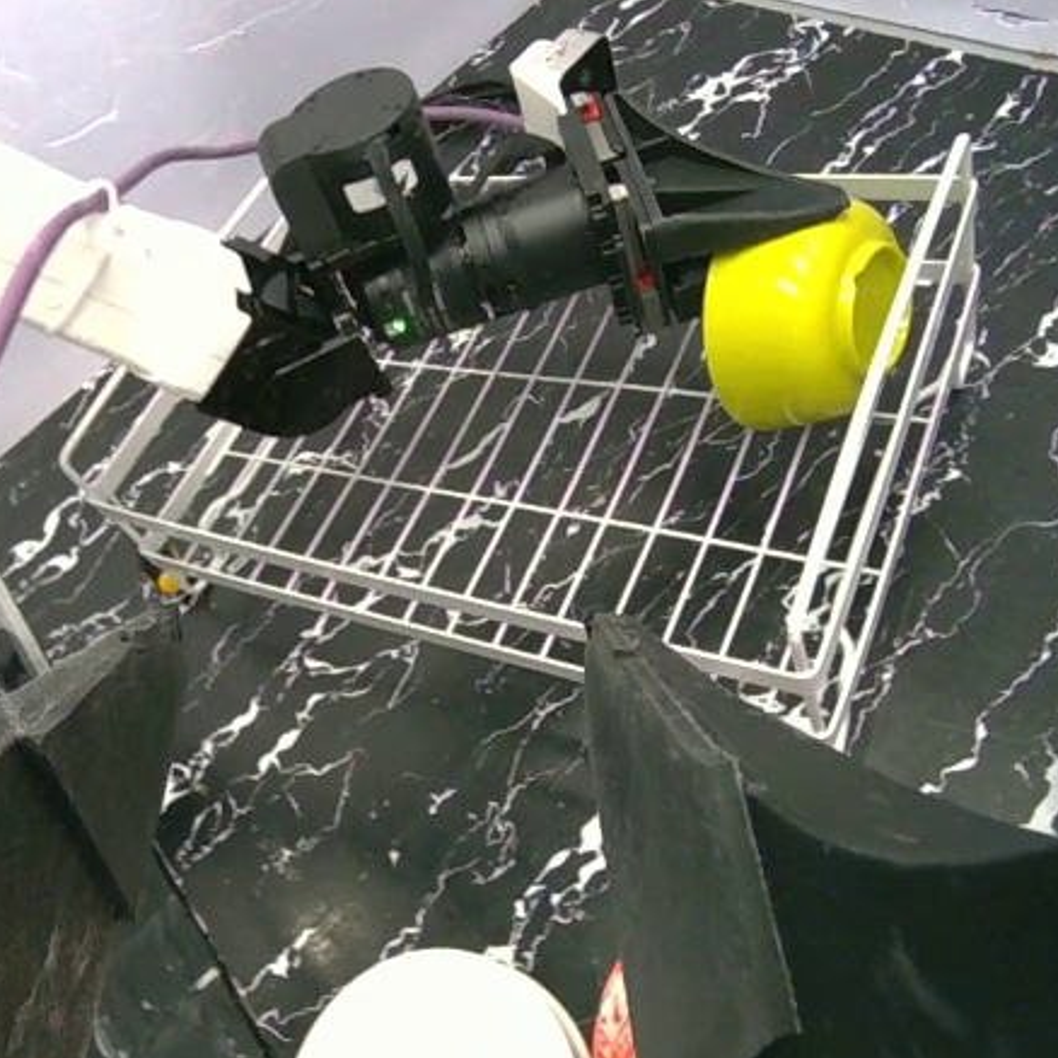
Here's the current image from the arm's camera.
the spot where the yellow-green bowl at (795, 305) is: what camera-relative move (left/right, up/down, forward/back) gets the dish rack at (597, 498) there? 5.6 cm to the right, then 7.7 cm up, then 16.0 cm back
Do you think the yellow-green bowl at (795, 305) is too wide for the gripper fingers if they open to 20 cm? no
